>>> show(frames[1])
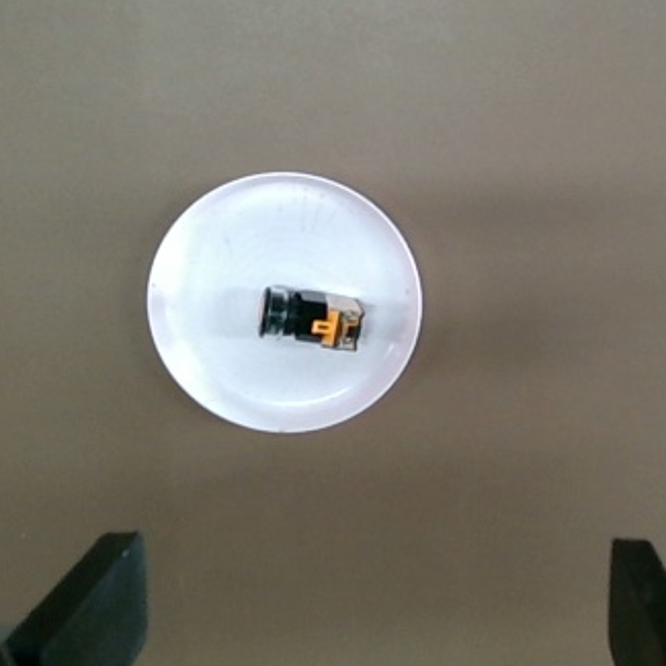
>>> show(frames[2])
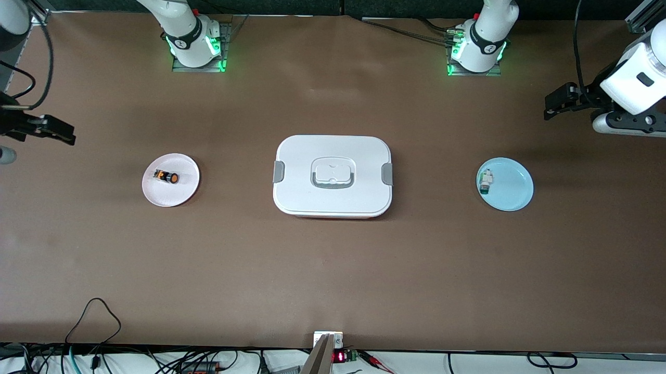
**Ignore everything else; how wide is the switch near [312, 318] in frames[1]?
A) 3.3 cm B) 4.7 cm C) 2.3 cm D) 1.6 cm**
A

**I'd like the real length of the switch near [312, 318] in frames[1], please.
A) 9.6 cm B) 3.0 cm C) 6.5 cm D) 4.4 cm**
C

